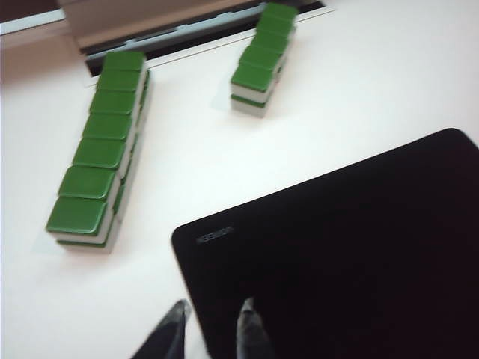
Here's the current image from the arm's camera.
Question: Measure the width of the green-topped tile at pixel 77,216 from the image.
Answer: Measured across, the green-topped tile at pixel 77,216 comes to 0.044m.

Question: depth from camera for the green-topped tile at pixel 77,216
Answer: Along the camera's viewing axis, the green-topped tile at pixel 77,216 is 0.288m out.

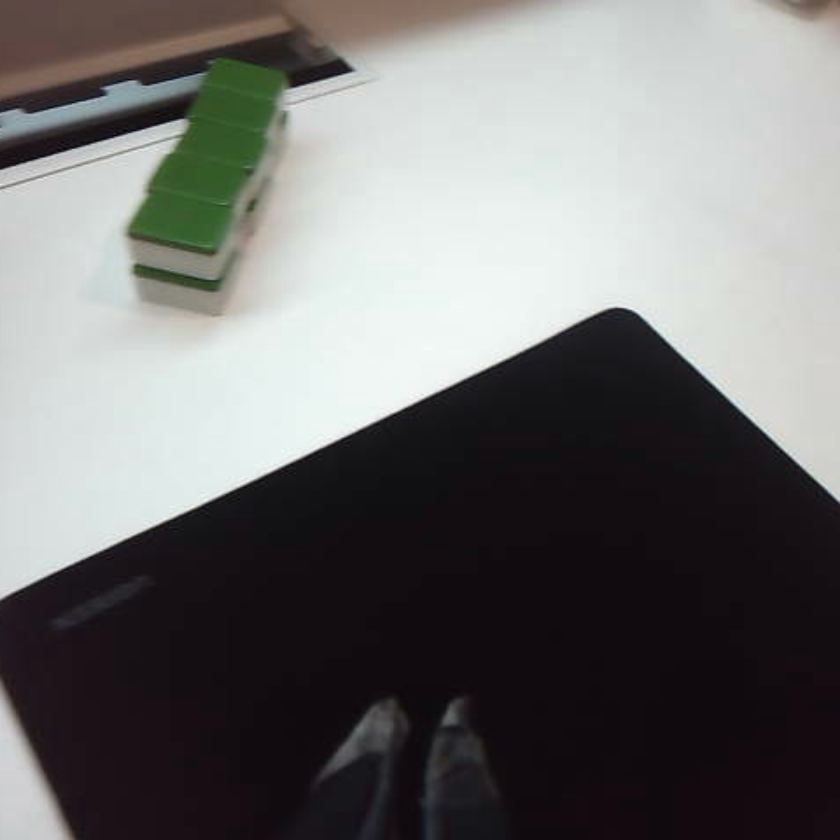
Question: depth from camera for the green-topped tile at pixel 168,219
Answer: Along the camera's viewing axis, the green-topped tile at pixel 168,219 is 0.394m out.

